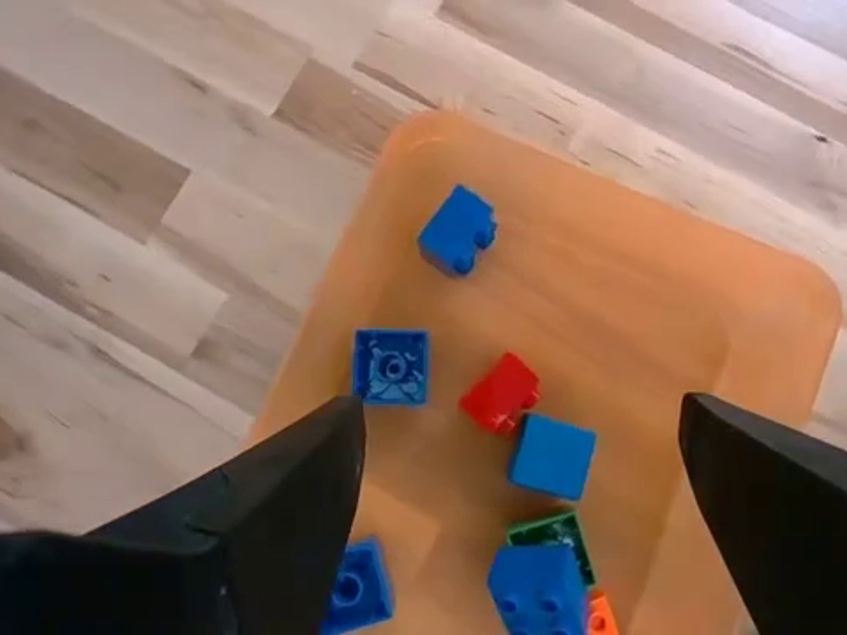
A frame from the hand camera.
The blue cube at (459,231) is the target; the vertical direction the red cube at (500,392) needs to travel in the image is up.
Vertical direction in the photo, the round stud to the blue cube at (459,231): up.
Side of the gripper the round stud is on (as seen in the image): left
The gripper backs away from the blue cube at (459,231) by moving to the right.
